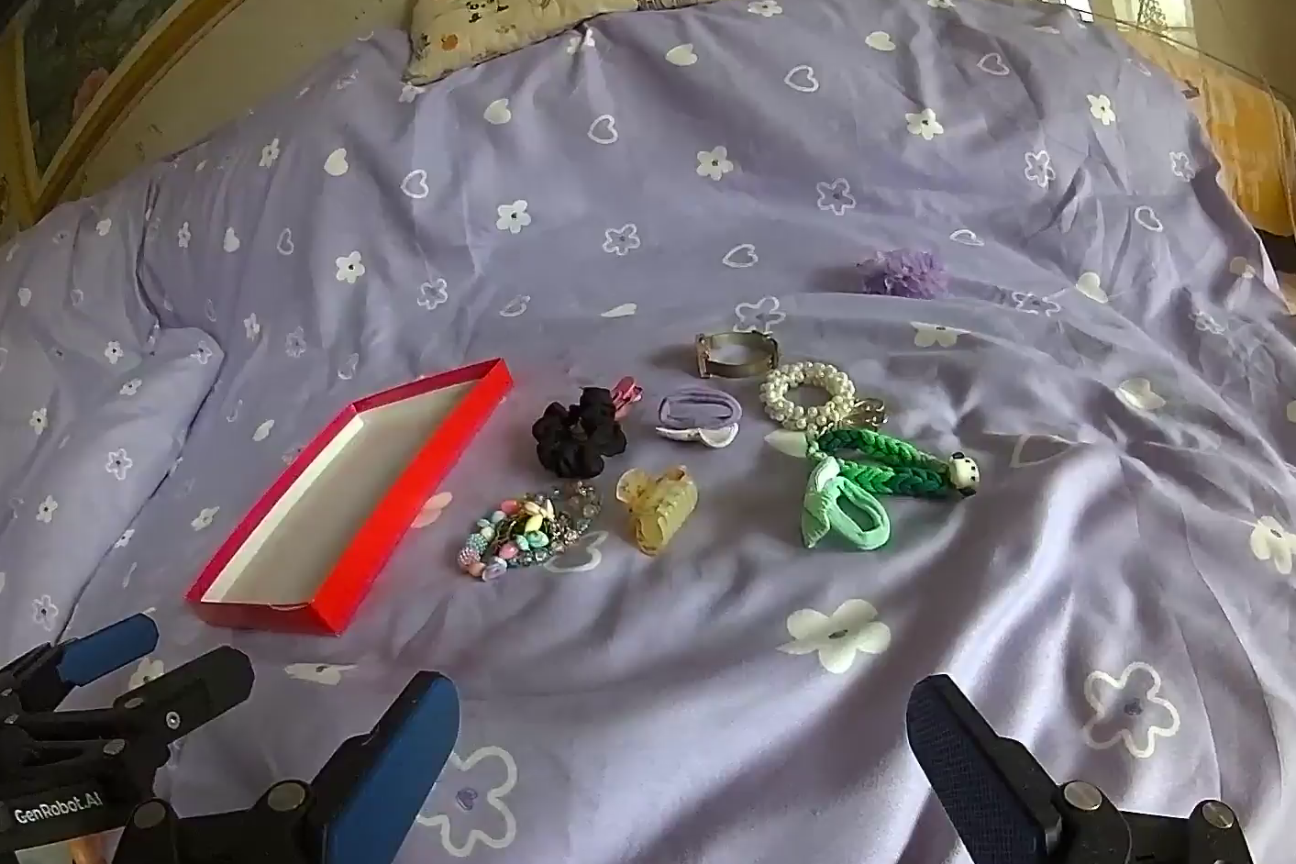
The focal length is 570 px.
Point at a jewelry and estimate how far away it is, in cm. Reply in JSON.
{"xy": [786, 377], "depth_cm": 34.4}
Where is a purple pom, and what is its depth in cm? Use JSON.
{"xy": [893, 274], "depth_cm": 40.4}
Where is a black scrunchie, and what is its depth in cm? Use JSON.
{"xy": [562, 452], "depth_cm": 32.5}
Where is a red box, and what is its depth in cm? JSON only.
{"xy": [297, 568], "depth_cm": 35.5}
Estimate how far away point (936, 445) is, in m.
0.27
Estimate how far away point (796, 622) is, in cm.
21.0
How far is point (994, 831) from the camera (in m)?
0.07
